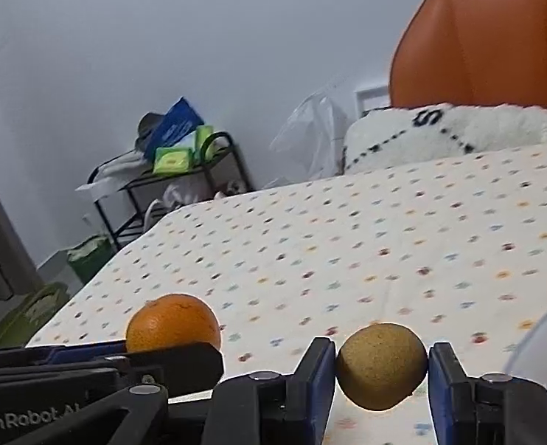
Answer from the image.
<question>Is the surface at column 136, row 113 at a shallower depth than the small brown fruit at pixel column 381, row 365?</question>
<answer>No</answer>
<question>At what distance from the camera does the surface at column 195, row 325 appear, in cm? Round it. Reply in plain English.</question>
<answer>The depth is 22 cm.</answer>
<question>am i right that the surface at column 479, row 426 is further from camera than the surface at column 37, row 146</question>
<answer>No</answer>
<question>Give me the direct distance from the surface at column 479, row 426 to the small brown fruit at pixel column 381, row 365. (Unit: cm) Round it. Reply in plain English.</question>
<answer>About 4 cm apart.</answer>
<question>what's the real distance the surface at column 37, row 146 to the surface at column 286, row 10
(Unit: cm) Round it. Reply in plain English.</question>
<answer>Estimated: 151 cm.</answer>
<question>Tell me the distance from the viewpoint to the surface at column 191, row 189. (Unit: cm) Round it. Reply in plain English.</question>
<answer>I'd say 198 cm.</answer>
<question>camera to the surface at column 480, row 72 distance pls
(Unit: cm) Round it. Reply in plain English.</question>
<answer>It's 77 cm away.</answer>
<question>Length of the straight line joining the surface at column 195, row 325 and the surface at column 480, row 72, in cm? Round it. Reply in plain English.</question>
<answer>About 69 cm.</answer>
